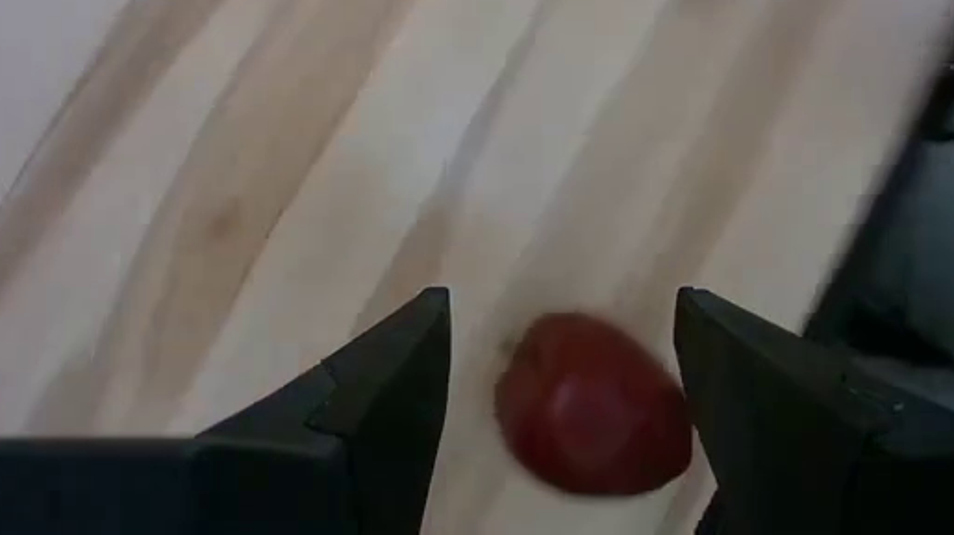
Looking at the dark red apple, how wide is it, in centimeters? Just the number. 7.4
